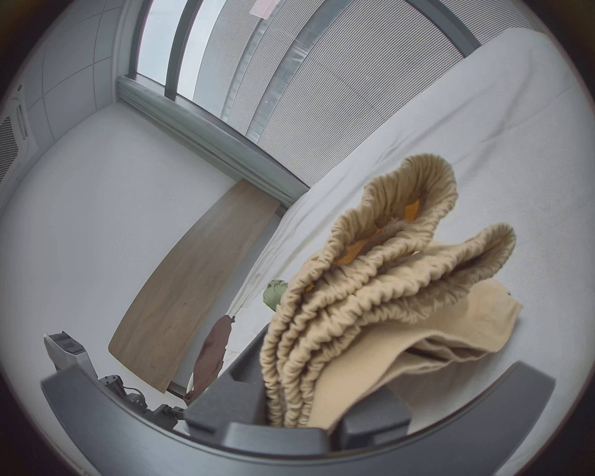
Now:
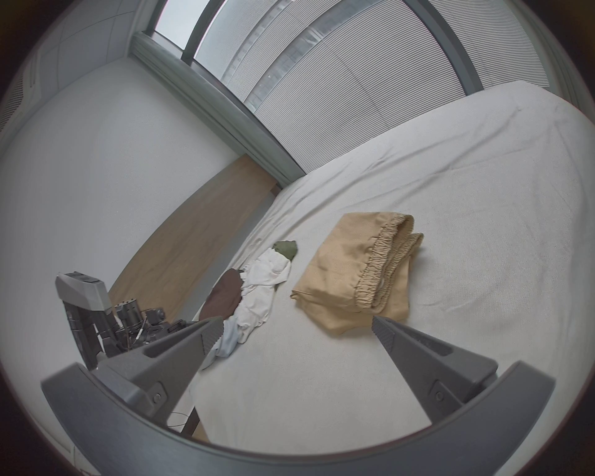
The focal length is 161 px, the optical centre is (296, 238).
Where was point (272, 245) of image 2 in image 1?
[267, 286]
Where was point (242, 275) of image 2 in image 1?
[232, 327]
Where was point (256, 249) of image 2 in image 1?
[255, 286]
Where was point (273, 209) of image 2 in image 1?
[277, 234]
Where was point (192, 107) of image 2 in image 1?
[183, 141]
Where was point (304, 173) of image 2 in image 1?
[308, 188]
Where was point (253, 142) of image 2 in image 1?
[247, 165]
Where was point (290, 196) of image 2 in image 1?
[293, 217]
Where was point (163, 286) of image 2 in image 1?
[163, 331]
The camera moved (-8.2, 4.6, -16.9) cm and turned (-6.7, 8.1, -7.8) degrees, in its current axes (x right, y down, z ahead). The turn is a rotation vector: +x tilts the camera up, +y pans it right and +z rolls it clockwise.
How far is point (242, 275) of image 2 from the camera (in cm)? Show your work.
Match in image 1: (232, 327)
Lens distortion: too large to triangulate
Estimated depth ≈ 61.7 cm
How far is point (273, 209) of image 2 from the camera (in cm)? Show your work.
Match in image 1: (277, 234)
Lens distortion: small
Corrected for the turn = (277, 234) rotated by (6.7, -8.1, 7.8) degrees = (255, 210)
Shift in x = 255 − 273 = -18 px
Pixels from centre = 255 − 296 = -41 px
Depth = (focal length × move right − pixels from centre × move ahead) ÷ shift = (161 × (-8.2) − (-41) × (-16.9)) ÷ (-18) = (-1320.2 − 692.9) ÷ (-18) = -2013.1 ÷ (-18) = 111.8 cm
